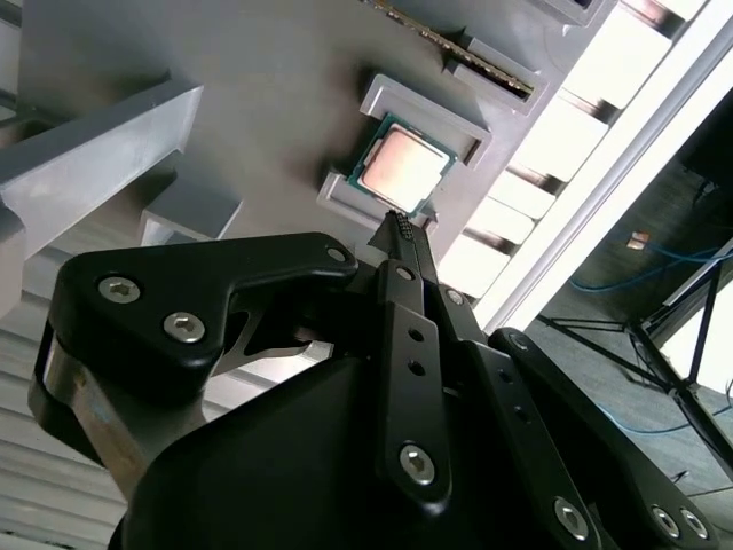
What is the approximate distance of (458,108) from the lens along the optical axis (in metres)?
0.203

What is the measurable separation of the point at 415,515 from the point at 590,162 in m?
0.210

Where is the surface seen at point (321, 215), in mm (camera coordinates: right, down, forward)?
(-23, -29, 234)

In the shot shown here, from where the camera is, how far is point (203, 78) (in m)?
0.200

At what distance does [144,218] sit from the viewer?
0.194m

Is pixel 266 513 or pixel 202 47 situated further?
pixel 202 47

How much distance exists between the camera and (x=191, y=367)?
0.070 meters

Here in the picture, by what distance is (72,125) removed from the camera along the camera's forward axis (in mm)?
134

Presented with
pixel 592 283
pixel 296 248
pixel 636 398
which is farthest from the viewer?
pixel 636 398

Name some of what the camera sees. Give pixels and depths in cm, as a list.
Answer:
- cpu (400, 165): 20.4 cm
- grey holder (459, 122): 19.6 cm
- long memory stick (455, 47): 17.0 cm

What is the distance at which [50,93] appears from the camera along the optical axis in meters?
0.207

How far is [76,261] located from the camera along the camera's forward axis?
77 mm

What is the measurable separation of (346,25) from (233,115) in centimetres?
6.4

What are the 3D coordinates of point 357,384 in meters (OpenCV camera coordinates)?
(-0.001, 0.021, 0.085)

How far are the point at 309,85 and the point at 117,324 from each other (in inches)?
6.29

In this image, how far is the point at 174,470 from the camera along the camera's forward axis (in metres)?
0.057

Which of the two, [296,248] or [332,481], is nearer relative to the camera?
[332,481]

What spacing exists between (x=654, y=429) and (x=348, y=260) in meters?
1.828
